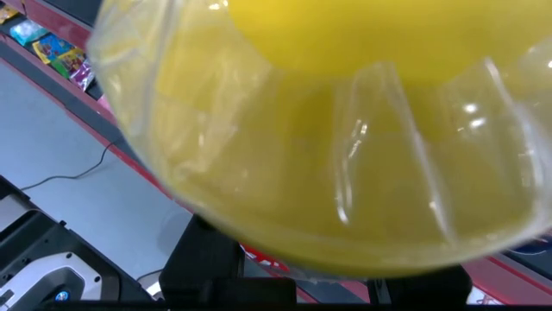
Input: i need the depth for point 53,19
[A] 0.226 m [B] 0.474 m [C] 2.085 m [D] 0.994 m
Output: [B]
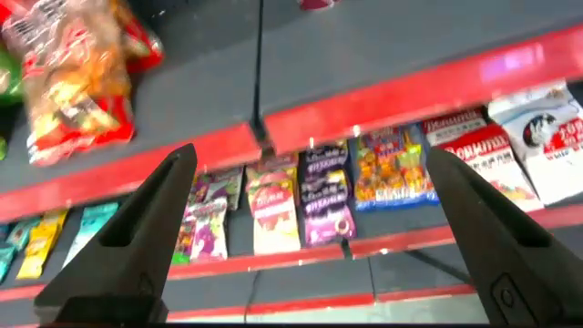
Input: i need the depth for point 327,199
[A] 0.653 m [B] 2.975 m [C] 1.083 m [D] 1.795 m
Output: [A]
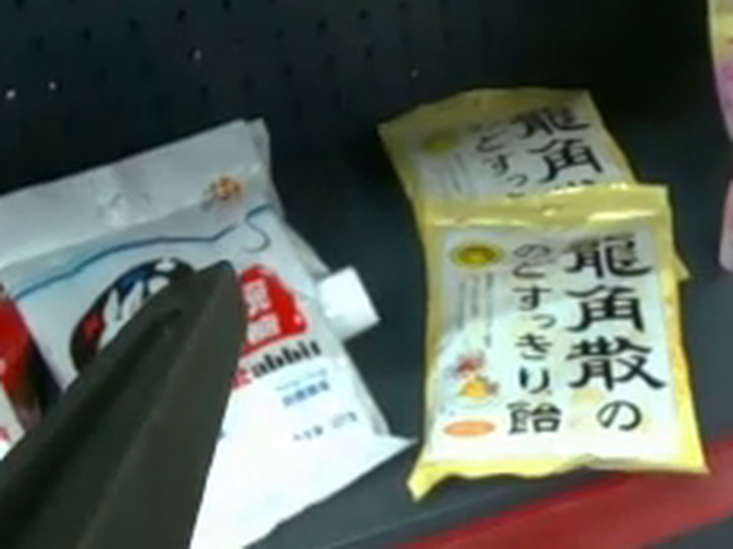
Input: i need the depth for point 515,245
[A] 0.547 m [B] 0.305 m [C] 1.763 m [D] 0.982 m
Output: [A]
